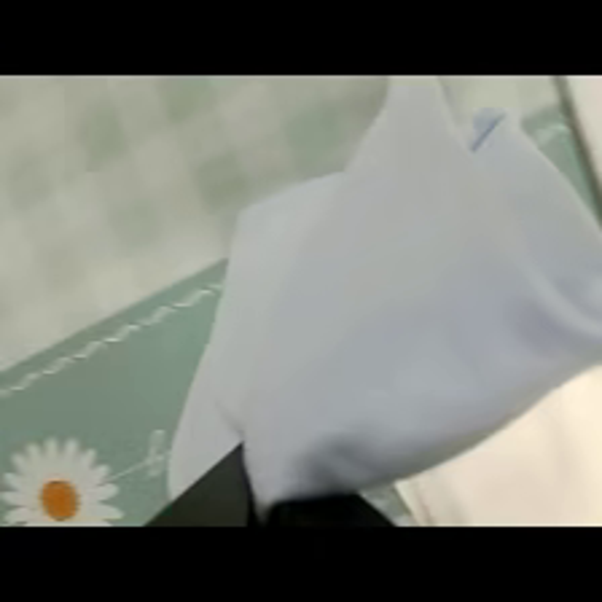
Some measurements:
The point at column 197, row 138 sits 52.5 centimetres from the camera.
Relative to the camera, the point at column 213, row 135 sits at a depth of 52.2 centimetres.
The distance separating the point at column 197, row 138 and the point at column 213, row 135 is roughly 1.4 centimetres.
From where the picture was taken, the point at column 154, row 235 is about 54.4 centimetres away.
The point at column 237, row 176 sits 52.3 centimetres from the camera.
